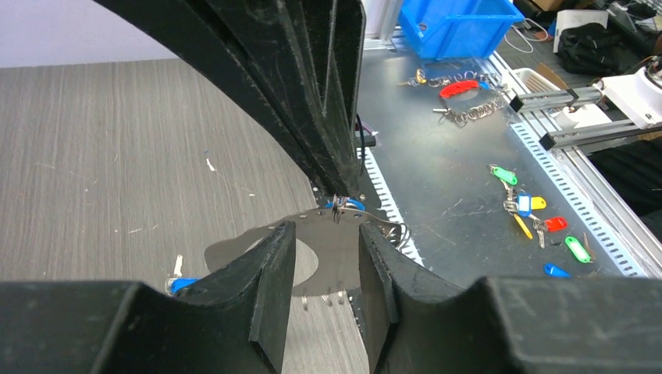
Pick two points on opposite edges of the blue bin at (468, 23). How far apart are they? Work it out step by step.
Actual size ≈ 24.0 cm
Opposite edges: (403, 29), (507, 29)
Size in pixels = 507 − 403 = 104 px
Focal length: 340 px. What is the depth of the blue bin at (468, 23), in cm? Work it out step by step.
Depth = focal length × actual size ÷ size in pixels = 340 × 24.0 ÷ 104 = 78.5 cm
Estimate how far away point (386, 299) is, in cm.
7.5
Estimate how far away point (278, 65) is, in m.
0.10
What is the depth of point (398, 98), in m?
0.71
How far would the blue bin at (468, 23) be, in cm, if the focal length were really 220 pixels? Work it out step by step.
Depth = focal length × actual size ÷ size in pixels = 220 × 24.0 ÷ 104 = 50.8 cm
